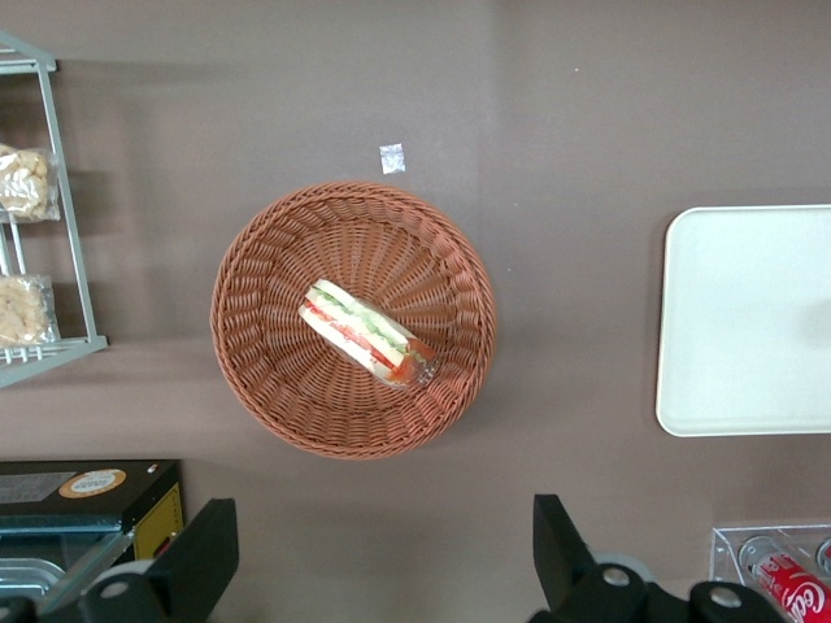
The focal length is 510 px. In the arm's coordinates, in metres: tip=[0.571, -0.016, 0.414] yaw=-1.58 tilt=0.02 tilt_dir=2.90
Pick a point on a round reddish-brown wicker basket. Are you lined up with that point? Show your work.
Round reddish-brown wicker basket: pixel (260, 370)
Where the gripper would land: (408, 298)
Error right in the picture ≈ -0.165 m
Error up in the picture ≈ -0.078 m
Picture right, in the arm's axes = (cos(yaw), sin(yaw)) = (cos(-1.58), sin(-1.58)) = (-0.009, -1.000)
Picture up, in the arm's axes = (-sin(yaw), cos(yaw)) = (1.000, -0.009)
Move = error right * picture right + error up * picture up = -0.165 * (-0.009, -1.000) + (-0.078) * (1.000, -0.009) = (-0.077, 0.166) m
Target = tip + move = (0.571, -0.016) + (-0.077, 0.166) = (0.494, 0.150) m
Length of the move = sqrt((-0.077)^2 + 0.166^2) = 0.183 m
Lined up (within 0.02 m)? 0.183 >= 0.02, so no
